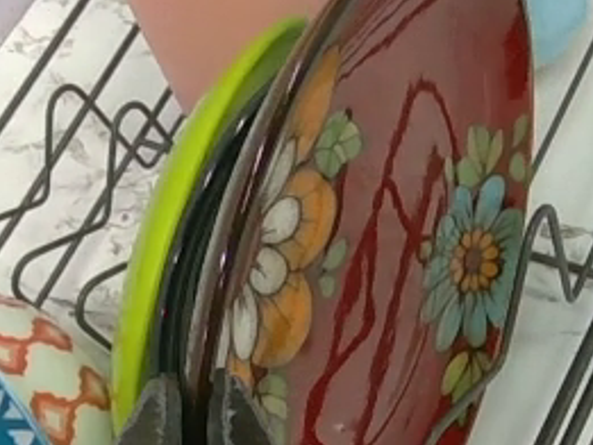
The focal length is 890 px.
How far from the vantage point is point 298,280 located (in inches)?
6.88

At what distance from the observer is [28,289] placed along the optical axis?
1.302 ft

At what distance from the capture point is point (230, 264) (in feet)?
0.445

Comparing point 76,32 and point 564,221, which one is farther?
point 76,32

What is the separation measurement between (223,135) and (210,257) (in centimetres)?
8.2

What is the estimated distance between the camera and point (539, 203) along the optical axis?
1.111 ft

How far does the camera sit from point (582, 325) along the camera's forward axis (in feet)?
1.025

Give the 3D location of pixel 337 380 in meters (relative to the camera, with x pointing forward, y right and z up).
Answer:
(0.197, 0.009, -0.035)

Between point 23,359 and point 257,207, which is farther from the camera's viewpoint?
point 23,359

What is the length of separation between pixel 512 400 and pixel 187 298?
0.500 ft

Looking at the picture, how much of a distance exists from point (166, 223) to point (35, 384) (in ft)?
0.227

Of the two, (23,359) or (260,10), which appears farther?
(260,10)

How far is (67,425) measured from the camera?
0.790ft

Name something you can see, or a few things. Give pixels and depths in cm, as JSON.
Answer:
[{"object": "red-and-black floral lacquer bowl", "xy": [380, 237], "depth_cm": 20.2}]

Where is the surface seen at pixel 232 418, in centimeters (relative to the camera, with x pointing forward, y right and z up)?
(11.8, -0.9, -2.6)

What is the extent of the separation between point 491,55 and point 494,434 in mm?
140

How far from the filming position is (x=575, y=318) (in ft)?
1.033

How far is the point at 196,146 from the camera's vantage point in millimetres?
214
